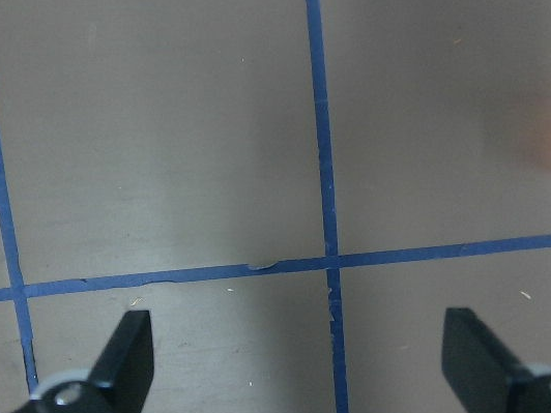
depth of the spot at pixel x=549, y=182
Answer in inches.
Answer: Estimated at 14.5 inches.
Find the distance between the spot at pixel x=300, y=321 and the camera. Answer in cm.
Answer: Approximately 37.7 centimetres.
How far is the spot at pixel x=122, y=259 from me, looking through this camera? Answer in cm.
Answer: The spot at pixel x=122, y=259 sits about 36.3 centimetres away.
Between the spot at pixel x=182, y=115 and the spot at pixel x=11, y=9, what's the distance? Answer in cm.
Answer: Roughly 13.9 centimetres.
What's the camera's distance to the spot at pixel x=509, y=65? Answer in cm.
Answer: Somewhere near 35.4 centimetres.
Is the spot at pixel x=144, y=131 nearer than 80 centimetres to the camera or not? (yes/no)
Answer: yes
